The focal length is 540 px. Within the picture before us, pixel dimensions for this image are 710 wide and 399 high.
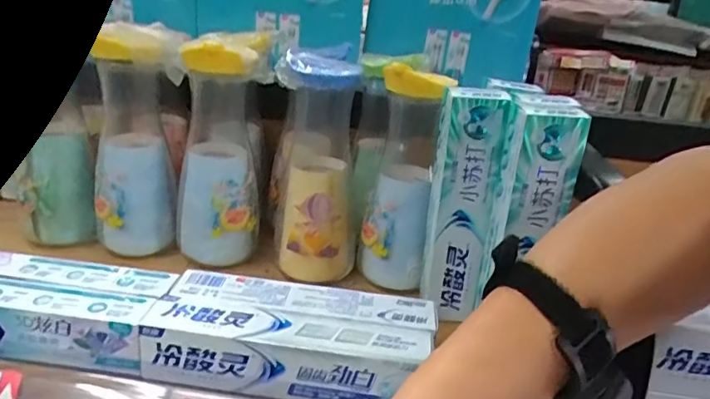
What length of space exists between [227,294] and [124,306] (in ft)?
0.266

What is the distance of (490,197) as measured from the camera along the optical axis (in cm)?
48.9

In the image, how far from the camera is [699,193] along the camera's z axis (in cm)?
31.6

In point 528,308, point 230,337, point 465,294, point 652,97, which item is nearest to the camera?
point 528,308

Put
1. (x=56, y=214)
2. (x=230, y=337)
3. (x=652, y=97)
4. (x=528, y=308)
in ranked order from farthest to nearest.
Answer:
1. (x=652, y=97)
2. (x=56, y=214)
3. (x=230, y=337)
4. (x=528, y=308)

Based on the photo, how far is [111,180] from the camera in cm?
57.3

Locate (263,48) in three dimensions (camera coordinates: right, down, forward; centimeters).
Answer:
(-10.3, -17.0, 61.1)

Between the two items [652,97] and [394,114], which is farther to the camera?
[652,97]

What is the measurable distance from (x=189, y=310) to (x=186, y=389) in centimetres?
6.2

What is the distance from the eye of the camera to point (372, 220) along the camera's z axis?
1.878ft

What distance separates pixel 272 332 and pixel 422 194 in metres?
0.208

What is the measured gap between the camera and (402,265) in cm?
57.2

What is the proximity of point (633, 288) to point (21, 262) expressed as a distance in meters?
0.489

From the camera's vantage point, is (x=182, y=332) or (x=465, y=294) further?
(x=465, y=294)

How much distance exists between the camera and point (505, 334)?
0.894 feet

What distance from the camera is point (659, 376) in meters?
0.383

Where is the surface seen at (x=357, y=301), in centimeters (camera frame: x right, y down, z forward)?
(0.2, 8.8, 47.0)

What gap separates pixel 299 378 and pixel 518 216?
0.718 ft

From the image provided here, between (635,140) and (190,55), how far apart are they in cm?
50.7

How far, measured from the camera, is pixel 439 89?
0.502 meters

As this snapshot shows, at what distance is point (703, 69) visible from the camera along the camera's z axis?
2149mm

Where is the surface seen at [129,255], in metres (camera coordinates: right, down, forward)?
(-0.252, 0.063, 0.606)

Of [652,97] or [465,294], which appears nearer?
[465,294]
